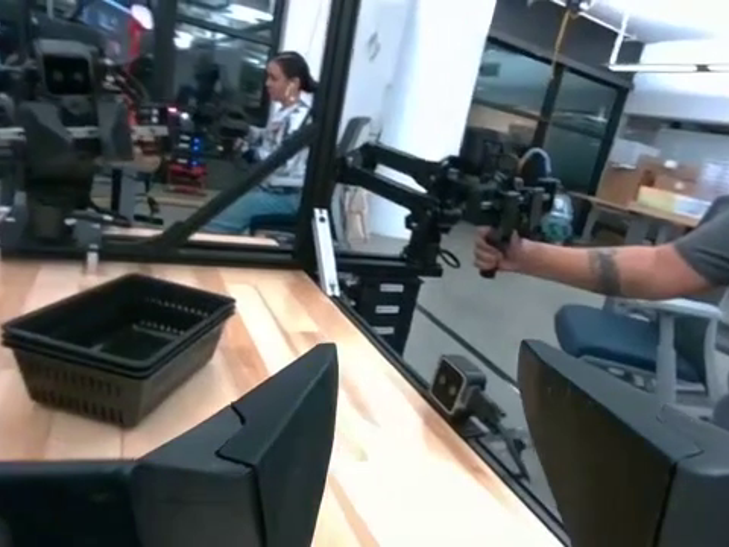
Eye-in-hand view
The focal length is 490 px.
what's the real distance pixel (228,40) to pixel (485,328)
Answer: 288 cm
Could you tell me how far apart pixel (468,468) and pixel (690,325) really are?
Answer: 152 cm
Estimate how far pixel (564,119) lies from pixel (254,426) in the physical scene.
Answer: 555 cm
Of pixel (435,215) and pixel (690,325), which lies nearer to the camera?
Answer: pixel (435,215)
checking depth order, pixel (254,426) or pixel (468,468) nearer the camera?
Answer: pixel (254,426)
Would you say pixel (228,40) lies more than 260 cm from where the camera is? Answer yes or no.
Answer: yes
